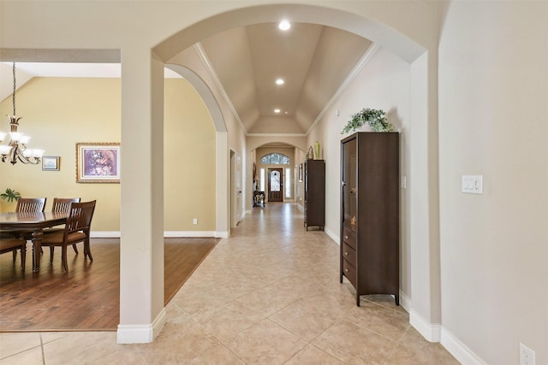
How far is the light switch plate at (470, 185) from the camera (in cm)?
163.5
